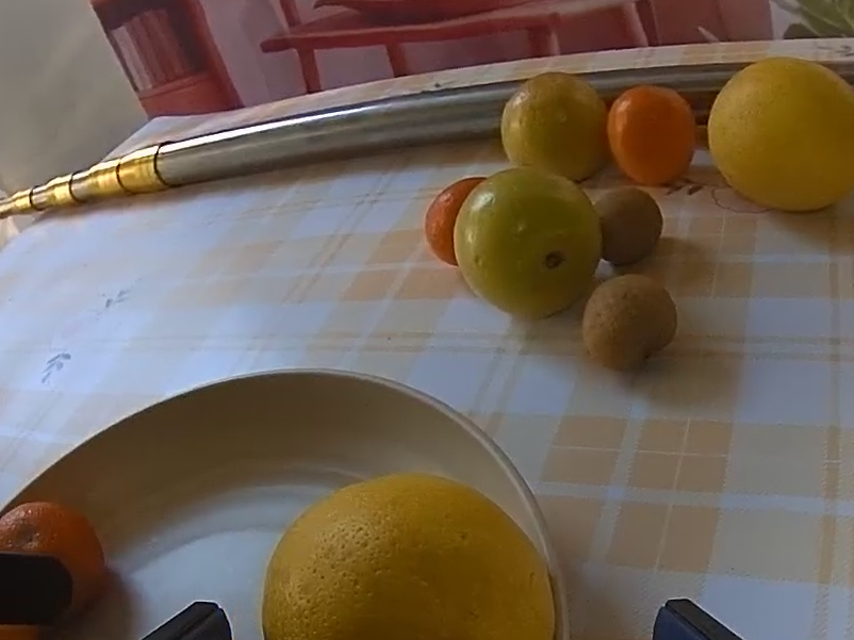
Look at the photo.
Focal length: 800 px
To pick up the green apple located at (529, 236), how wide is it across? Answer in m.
0.053 m.
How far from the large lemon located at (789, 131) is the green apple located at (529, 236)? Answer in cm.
10.9 cm.
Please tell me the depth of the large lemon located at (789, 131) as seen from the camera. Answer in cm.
26.5 cm.
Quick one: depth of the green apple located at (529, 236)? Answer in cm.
27.3 cm.
